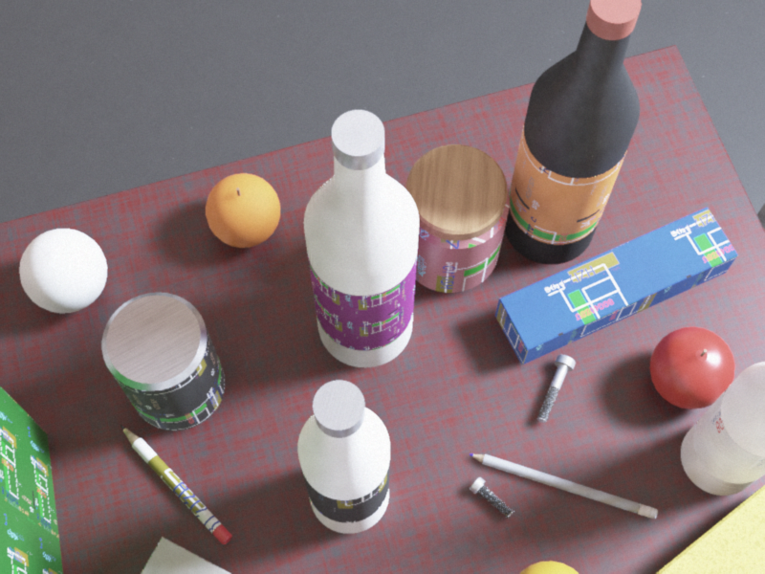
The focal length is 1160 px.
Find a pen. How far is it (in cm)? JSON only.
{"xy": [178, 487], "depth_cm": 87.2}
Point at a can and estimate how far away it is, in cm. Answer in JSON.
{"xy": [164, 361], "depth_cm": 80.5}
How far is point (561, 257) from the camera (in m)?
0.943
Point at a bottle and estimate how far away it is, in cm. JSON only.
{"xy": [575, 140], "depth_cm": 77.7}
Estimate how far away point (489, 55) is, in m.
2.101
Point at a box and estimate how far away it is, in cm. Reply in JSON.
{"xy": [614, 285], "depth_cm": 90.7}
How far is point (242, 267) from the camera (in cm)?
95.3
